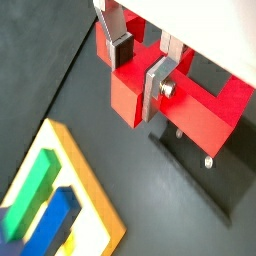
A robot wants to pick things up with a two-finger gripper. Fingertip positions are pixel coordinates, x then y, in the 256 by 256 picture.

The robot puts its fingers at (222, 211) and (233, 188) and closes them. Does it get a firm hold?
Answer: No

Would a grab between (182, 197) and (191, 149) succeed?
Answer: Yes

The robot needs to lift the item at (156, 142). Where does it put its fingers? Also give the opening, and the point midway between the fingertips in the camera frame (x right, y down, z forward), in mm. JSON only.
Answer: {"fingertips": [[180, 184], [194, 163]], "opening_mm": 29, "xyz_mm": [88, 47, 219]}

